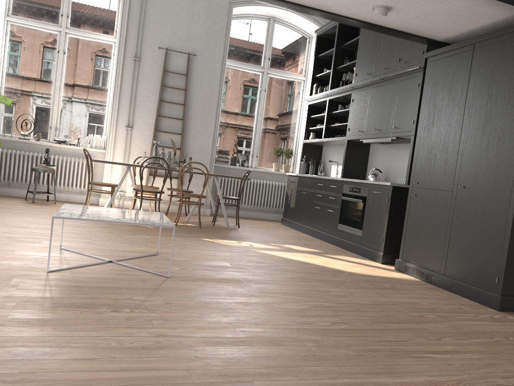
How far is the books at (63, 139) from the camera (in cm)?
756.6
